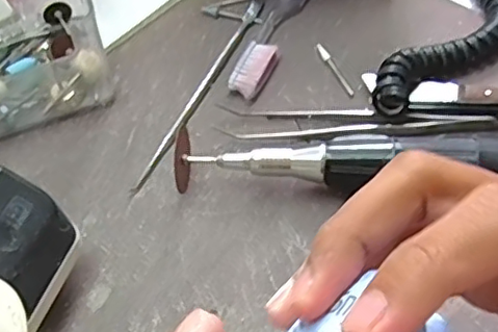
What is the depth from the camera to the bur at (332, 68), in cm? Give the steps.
Opposite edges: (316, 43), (353, 98)
Real size across the line of sight ≈ 3.8 cm
Apparent size = √((353 − 316)² + (98 − 43)²) = 66 px
Focal length ≈ 620 px
Depth = focal length × real size ÷ apparent size = 620 × 3.8 ÷ 66 = 35.7 cm
